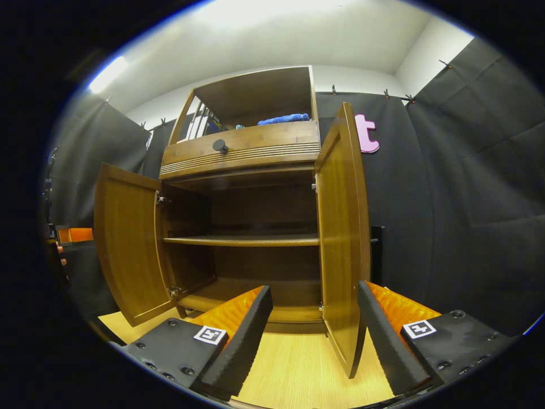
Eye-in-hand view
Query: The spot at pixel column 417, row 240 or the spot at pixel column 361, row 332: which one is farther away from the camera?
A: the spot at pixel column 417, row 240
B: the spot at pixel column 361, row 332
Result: A
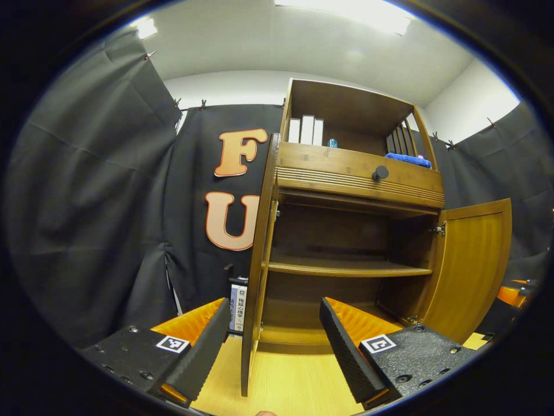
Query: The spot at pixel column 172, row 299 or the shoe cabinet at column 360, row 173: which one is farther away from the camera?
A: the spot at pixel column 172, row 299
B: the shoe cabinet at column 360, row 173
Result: A
